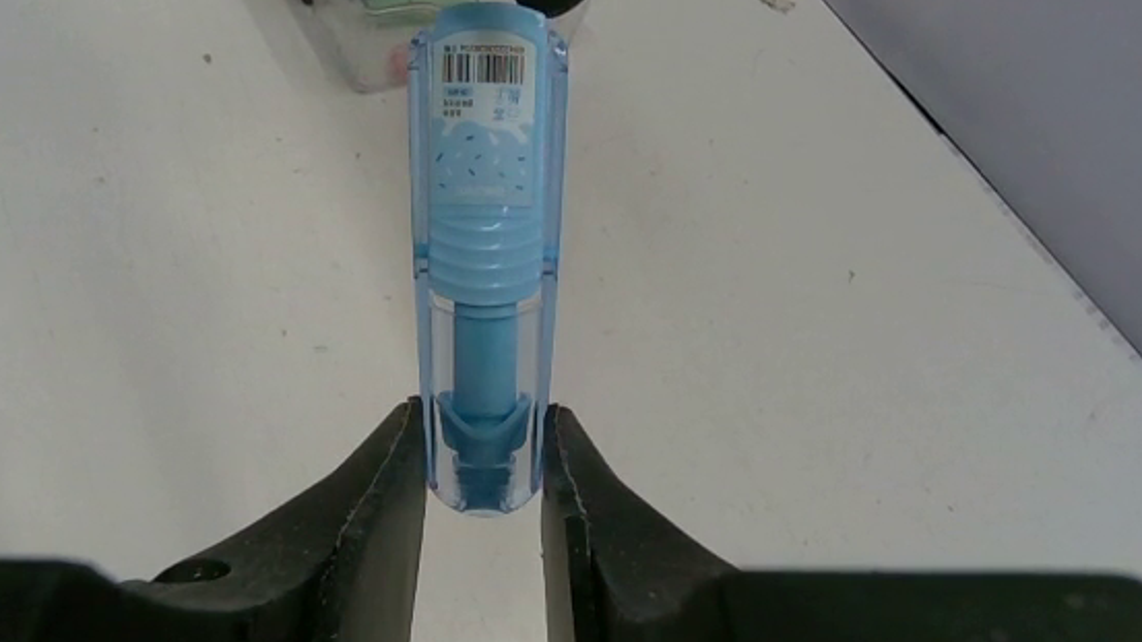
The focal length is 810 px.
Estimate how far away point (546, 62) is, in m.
0.130
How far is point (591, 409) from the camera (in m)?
0.409
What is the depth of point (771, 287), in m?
0.484
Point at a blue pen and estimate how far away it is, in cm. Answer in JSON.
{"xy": [488, 67], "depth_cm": 12.8}
